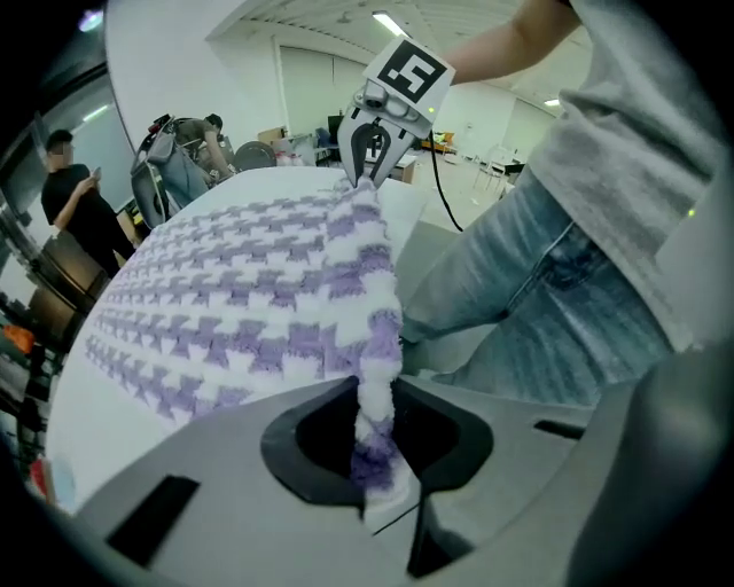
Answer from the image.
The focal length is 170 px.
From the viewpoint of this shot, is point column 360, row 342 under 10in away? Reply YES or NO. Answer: YES
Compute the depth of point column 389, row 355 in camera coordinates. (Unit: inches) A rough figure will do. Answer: 4in
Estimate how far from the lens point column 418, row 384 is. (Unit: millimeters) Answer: 84mm
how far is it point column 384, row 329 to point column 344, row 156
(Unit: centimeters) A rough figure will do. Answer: 23cm
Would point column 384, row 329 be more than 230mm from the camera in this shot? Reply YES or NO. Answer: NO
